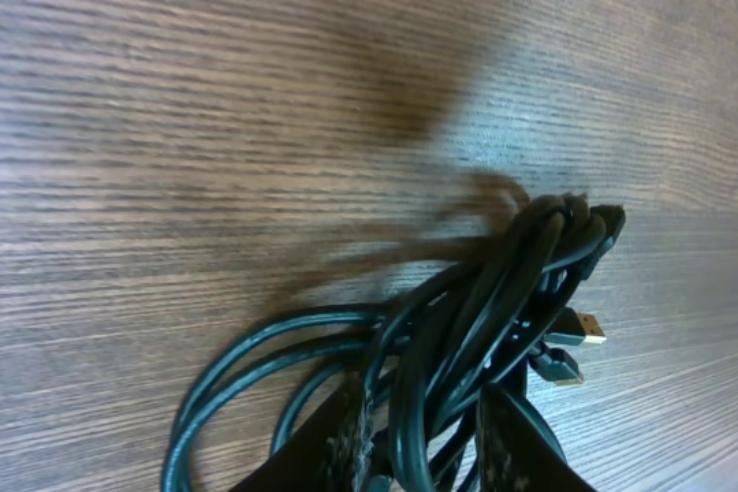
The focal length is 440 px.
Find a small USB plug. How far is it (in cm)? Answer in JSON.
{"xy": [576, 330], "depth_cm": 16.8}
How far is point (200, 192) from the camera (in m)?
0.118
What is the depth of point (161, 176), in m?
0.113
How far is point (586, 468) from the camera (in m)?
0.291
